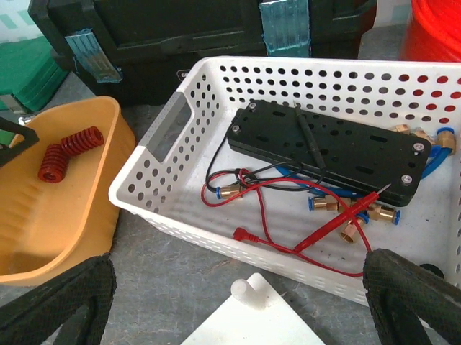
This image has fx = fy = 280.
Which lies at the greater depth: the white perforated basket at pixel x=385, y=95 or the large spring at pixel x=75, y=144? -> large spring
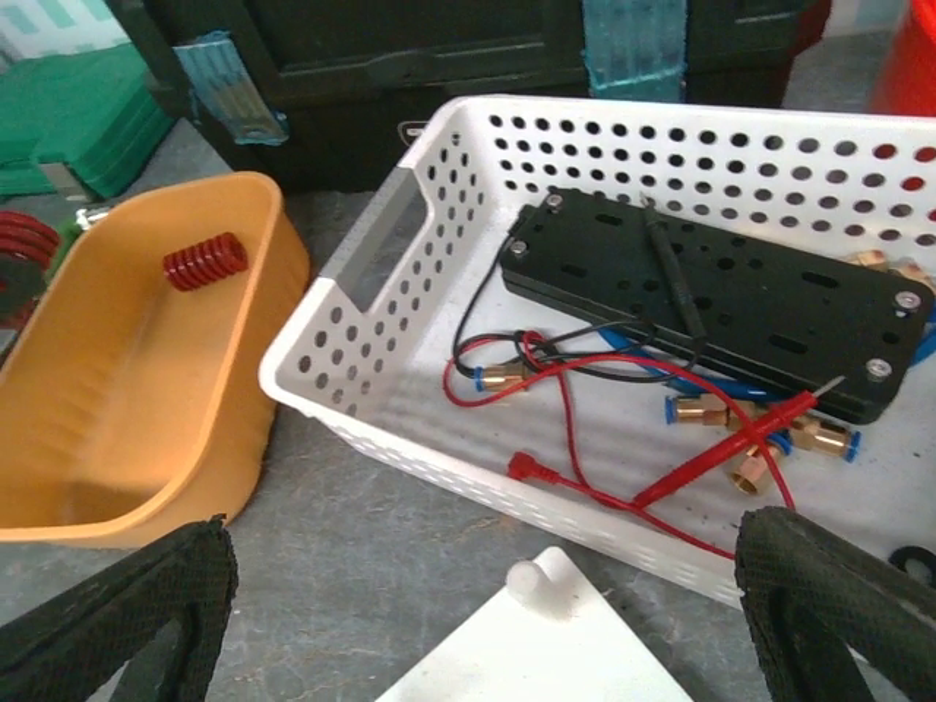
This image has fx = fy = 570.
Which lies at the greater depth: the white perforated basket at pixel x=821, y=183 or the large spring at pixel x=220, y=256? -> large spring
